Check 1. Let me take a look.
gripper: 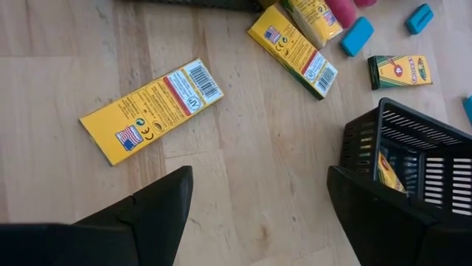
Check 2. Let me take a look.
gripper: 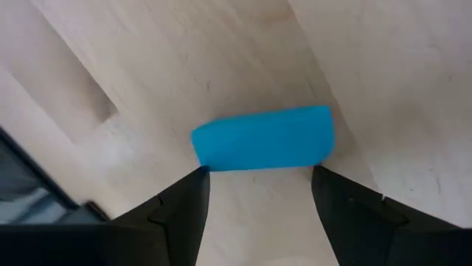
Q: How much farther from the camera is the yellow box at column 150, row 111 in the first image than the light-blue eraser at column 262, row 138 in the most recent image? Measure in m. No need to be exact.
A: 0.08
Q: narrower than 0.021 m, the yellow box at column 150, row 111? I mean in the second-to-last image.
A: no
